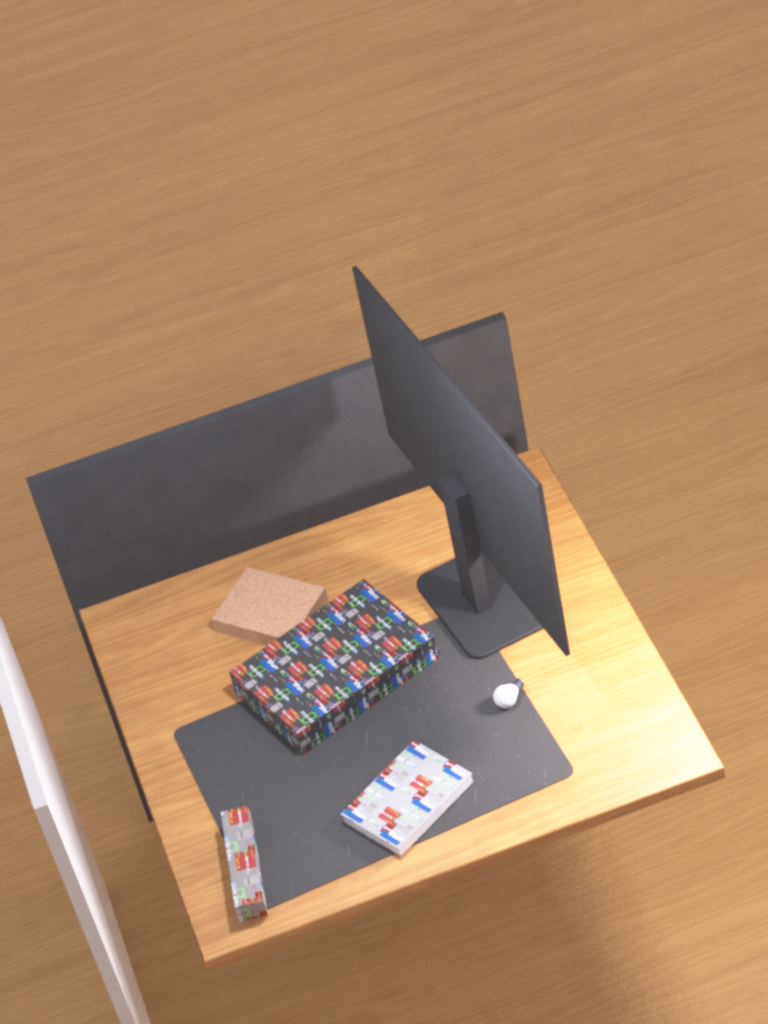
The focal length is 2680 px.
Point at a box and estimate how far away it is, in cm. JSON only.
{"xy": [333, 665], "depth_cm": 429.1}
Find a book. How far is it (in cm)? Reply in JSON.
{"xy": [407, 798], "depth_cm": 412.1}
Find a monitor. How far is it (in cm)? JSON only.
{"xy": [475, 493], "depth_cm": 416.7}
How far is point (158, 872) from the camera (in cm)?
505.0
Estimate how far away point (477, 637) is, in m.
4.343
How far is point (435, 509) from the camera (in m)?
4.581
